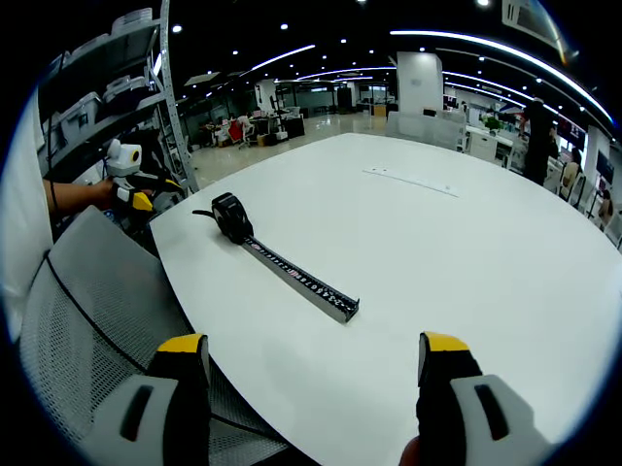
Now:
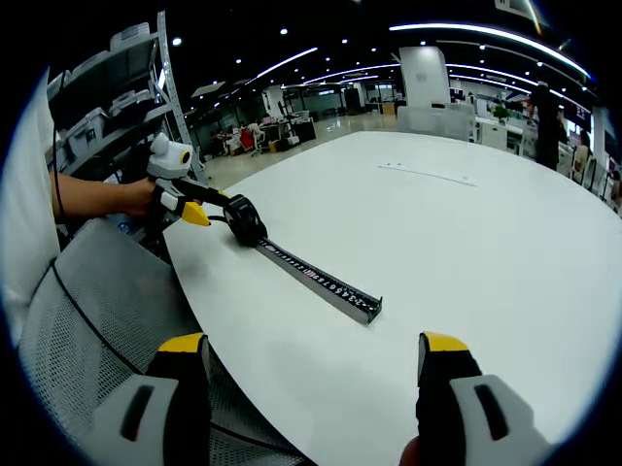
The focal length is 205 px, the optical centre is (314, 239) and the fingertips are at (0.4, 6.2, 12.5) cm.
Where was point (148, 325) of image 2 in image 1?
[136, 316]
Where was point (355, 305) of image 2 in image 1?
[334, 305]
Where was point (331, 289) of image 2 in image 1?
[313, 289]
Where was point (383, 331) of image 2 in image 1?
[360, 331]
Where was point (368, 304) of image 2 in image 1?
[346, 305]
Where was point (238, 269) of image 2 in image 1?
[225, 265]
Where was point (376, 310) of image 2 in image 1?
[353, 310]
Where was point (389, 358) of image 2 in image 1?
[365, 356]
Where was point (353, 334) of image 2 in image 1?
[332, 333]
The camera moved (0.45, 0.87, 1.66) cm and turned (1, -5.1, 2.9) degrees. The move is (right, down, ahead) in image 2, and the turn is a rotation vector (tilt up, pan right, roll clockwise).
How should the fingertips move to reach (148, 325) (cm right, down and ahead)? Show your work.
Same point in image 1: (136, 316)
Lens distortion: too large to triangulate
Estimated depth ≈ 16.9 cm
Right of the camera ≈ -19.9 cm
Down from the camera ≈ 10.3 cm
Offset = (right, down, depth) − fingertips = (-19.9, 10.3, 16.9) − (0.4, 6.2, 12.5) = (-20.3, 4.1, 4.4) cm
Between the fingers? no
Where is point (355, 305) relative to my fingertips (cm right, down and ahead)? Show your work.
Same point in image 1: (334, 305)
Lens distortion: small
Without the rotation = (334, 305) rotated by (-1, 5.1, -2.9) degrees = (356, 308)
Parallax in y = 308 − 305 = 3 px, too small to triangulate
Estimated depth ≈ 21.2 cm
Right of the camera ≈ 4.4 cm
Down from the camera ≈ 7.1 cm
Offset = (right, down, depth) − fingertips = (4.4, 7.1, 21.2) − (0.4, 6.2, 12.5) = (4.0, 0.9, 8.7) cm
Between the fingers? no
